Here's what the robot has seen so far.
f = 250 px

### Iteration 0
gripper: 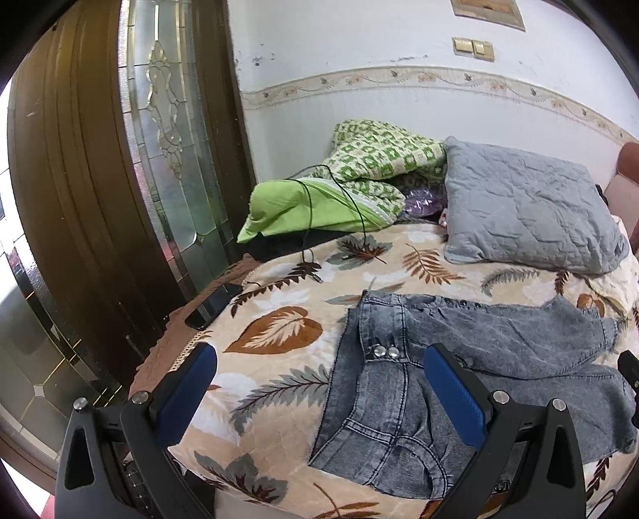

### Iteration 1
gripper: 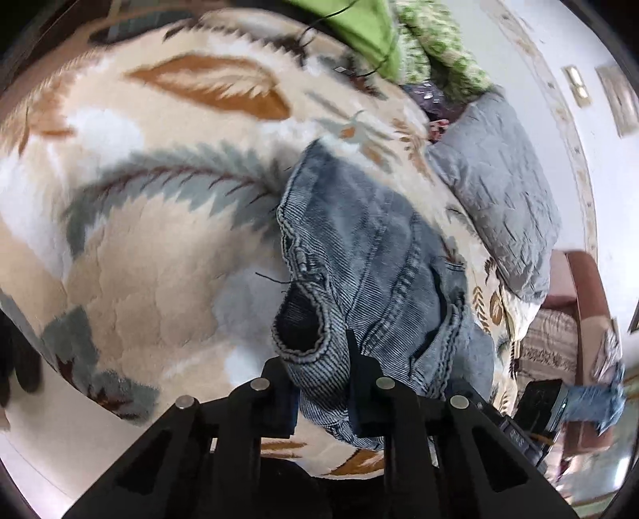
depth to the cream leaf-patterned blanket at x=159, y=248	118 millimetres
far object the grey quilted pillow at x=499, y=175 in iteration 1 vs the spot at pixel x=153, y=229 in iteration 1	The grey quilted pillow at x=499, y=175 in iteration 1
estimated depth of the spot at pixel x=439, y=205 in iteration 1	417 millimetres
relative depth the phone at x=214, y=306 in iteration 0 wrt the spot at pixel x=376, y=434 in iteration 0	265 millimetres
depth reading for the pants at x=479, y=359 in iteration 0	276 millimetres
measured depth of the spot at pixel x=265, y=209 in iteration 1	164 millimetres
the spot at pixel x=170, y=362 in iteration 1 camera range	112 millimetres
